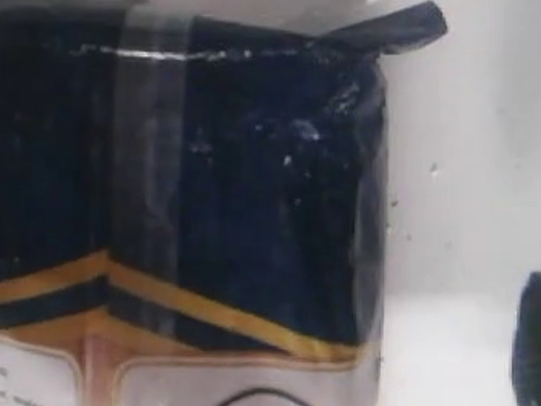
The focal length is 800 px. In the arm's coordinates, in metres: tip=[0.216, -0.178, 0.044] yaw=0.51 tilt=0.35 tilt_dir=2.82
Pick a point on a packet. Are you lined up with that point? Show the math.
Packet: at (128, 173)
Going straight down, the gripper lands at: (209, 331)
Error right in the image ≈ -0.010 m
Error up in the image ≈ 0.025 m
Image right, in the arm's axes = (cos(yaw), sin(yaw)) = (cos(0.51), sin(0.51)) = (0.873, 0.488)
Image up, in the arm's axes = (-sin(yaw), cos(yaw)) = (-0.488, 0.873)
Move = error right · image right + error up · image up = -0.010 · (0.873, 0.488) + 0.025 · (-0.488, 0.873) = (-0.021, 0.017) m
Target = tip + move = (0.216, -0.178) + (-0.021, 0.017) = (0.195, -0.161) m
Length of the move = √((-0.021)² + 0.017²) = 0.027 m
Lined up (within 0.02 m)? 0.027 ≥ 0.02, so no
